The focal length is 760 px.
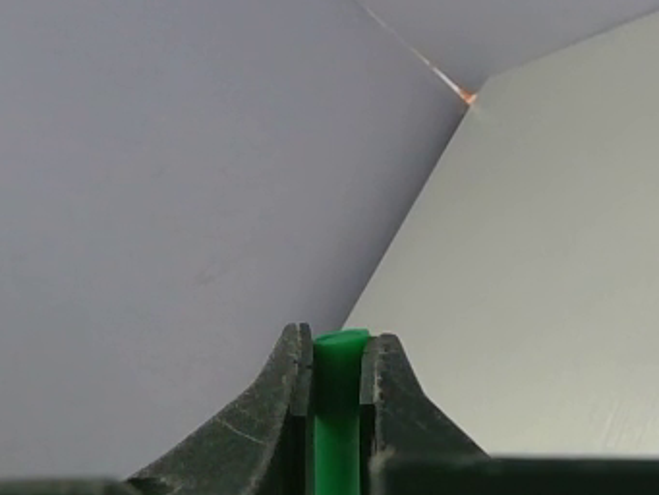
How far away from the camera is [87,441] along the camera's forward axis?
76.3 centimetres

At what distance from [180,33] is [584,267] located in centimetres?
50.9

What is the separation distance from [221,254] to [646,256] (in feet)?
1.531

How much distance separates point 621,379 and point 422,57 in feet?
1.983

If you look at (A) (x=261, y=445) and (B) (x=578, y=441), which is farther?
(B) (x=578, y=441)

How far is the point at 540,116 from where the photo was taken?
2.506 feet

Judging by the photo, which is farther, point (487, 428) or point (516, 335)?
point (516, 335)

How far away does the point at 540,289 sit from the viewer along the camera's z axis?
1.933 feet

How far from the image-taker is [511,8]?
31.79 inches

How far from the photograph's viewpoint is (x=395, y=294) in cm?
78.3

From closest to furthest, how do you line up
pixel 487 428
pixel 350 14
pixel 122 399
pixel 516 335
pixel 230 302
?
pixel 487 428, pixel 516 335, pixel 122 399, pixel 230 302, pixel 350 14

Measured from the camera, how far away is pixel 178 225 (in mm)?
820

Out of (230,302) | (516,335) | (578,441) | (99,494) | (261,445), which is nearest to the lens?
(99,494)

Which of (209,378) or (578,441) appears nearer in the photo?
(578,441)

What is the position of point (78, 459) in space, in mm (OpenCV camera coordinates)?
(-245, 208, 758)

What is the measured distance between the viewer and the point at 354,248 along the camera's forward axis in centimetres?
91.3

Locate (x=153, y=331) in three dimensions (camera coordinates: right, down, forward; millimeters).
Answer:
(-181, 87, 800)

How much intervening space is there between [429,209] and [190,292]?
0.275 m

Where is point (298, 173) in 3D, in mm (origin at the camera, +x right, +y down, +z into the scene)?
(-35, -86, 886)

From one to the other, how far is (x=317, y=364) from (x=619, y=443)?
1.163ft

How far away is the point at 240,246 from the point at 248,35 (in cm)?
23.9

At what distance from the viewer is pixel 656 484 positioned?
3.7 cm

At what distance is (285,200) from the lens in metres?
0.875
